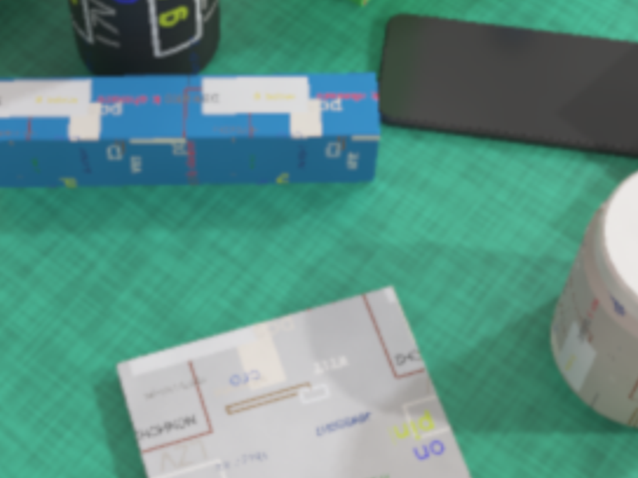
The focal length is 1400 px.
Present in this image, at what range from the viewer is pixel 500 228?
72.0 cm

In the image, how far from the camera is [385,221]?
2.362 feet

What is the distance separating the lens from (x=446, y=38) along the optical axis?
0.769 meters

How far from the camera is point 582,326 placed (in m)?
0.630

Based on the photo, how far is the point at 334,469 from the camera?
643 millimetres

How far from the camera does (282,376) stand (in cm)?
66.5
